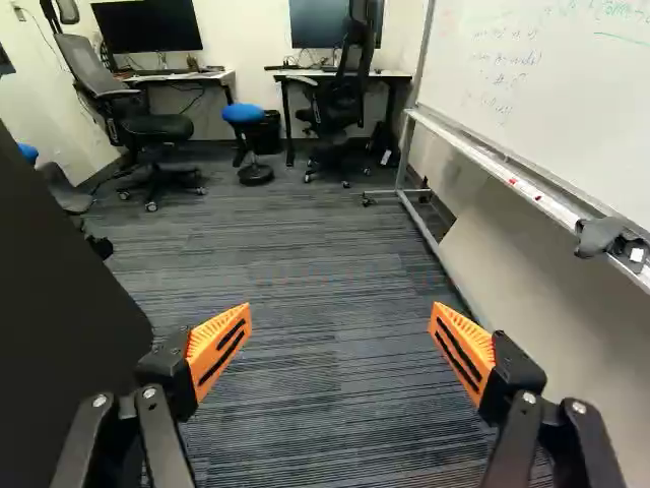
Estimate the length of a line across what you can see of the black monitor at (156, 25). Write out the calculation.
True span ≈ 81.1 cm
Endpoints: (100, 28), (196, 24)
Span in pixels = √((196 - 100)² + (28 - 24)²) = 96 px
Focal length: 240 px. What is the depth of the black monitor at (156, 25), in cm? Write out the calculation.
Distance from the camera = focal length · true span / span in pixels = 240 · 81.1 / 96 = 202.8 cm
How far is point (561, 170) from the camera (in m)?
0.650
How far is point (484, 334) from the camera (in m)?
0.141
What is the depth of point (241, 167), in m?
2.503
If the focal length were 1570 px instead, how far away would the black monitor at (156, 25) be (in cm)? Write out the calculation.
Distance from the camera = focal length · true span / span in pixels = 1570 · 81.1 / 96 = 1326.3 cm
